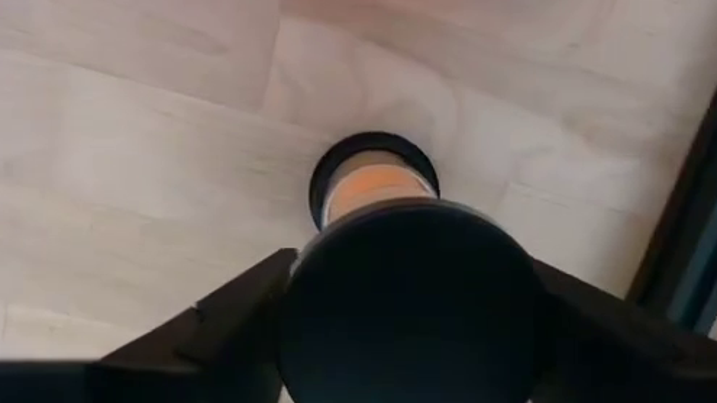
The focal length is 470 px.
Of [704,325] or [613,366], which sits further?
[704,325]

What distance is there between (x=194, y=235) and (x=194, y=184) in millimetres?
20

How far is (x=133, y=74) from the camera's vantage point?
0.159 m

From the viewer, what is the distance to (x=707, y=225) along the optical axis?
0.166 meters

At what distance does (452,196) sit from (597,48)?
7.2 cm

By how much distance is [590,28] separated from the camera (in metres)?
0.162

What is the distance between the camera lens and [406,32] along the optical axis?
0.160 metres

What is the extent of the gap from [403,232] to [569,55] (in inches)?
4.89

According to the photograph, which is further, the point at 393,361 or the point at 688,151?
the point at 688,151

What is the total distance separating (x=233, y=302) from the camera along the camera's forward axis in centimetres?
7.6

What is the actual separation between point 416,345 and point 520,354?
1.8 centimetres

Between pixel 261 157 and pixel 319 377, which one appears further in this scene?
pixel 261 157

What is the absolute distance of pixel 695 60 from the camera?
0.547ft

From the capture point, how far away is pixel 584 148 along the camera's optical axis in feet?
0.570

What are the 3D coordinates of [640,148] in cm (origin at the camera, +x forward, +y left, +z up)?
(17.5, -10.5, 2.0)

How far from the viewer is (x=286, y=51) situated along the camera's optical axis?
0.160 m

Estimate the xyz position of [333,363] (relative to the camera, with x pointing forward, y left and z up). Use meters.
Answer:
(0.080, 0.004, -0.027)

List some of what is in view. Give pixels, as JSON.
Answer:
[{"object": "small orange-topped roll", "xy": [375, 181]}]
